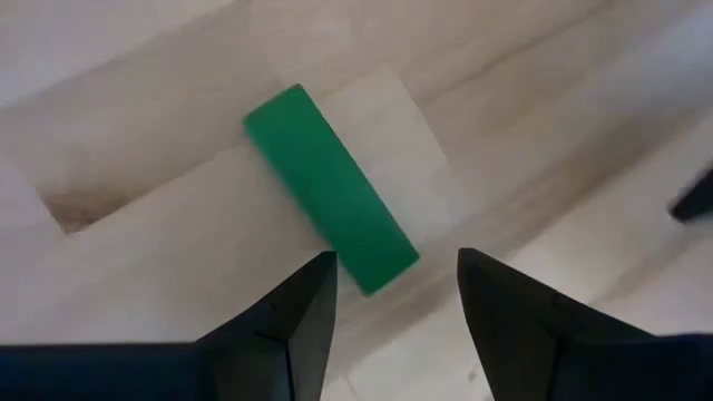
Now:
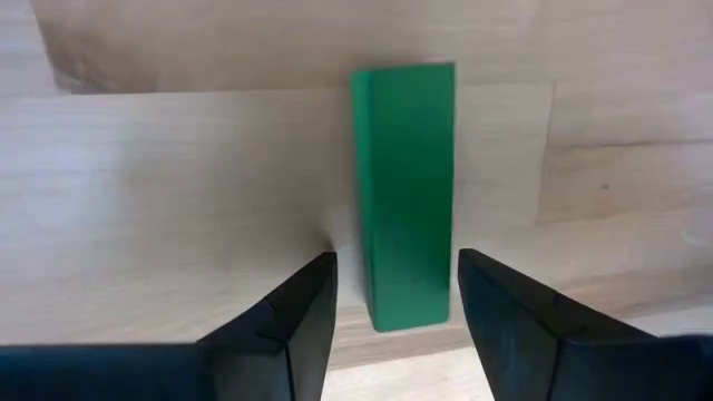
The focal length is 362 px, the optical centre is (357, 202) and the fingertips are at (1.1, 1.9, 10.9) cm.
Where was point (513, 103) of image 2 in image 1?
[371, 89]
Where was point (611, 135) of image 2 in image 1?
[460, 72]
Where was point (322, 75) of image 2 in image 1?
[228, 133]
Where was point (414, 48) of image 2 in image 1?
[273, 82]
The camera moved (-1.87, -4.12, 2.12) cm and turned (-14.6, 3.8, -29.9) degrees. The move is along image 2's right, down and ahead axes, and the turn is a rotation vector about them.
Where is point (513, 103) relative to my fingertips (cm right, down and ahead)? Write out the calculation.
Match in image 1: (371, 89)
Lens distortion: small
Corrected for the turn = (371, 89) rotated by (14.6, -3.8, 29.9) degrees = (434, 1)
Parallax in y = 1 − 103 = -102 px
Pixels from centre = 1 − 202 = -201 px
Depth = (focal length × move down − pixels from centre × move ahead) / parallax = (362 × (-4.12) − (-201) × 2.12) / (-102) = (-1491.44 − (-426.12)) / (-102) = -1065.32 / (-102) = 10.4 cm
Right of the camera = (x − centre x) × depth / focal length = (513 − 357) × 10.4 / 362 = 4.5 cm
Down from the camera = (y − centre y) × depth / focal length = (103 − 202) × 10.4 / 362 = -2.8 cm
From the fingertips = (right, down, depth) − fingertips = (4.5, -2.8, 10.4) − (1.1, 1.9, 10.9) = (3.4, -4.7, -0.5) cm
Between the fingers? no
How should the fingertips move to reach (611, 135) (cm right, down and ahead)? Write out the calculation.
Match in image 1: (460, 72)
Lens distortion: small
Corrected for the turn = (460, 72) rotated by (14.6, -3.8, 29.9) degrees = (525, 37)
Parallax in y = 37 − 135 = -98 px
Pixels from centre = 37 − 202 = -165 px
Depth = (focal length × move down − pixels from centre × move ahead) / parallax = (362 × (-4.12) − (-165) × 2.12) / (-98) = (-1491.44 − (-349.8)) / (-98) = -1141.64 / (-98) = 11.6 cm
Right of the camera = (x − centre x) × depth / focal length = (611 − 357) × 11.6 / 362 = 8.1 cm
Down from the camera = (y − centre y) × depth / focal length = (135 − 202) × 11.6 / 362 = -2.1 cm
From the fingertips = (right, down, depth) − fingertips = (8.1, -2.1, 11.6) − (1.1, 1.9, 10.9) = (7.0, -4.0, 0.7) cm
Between the fingers? no
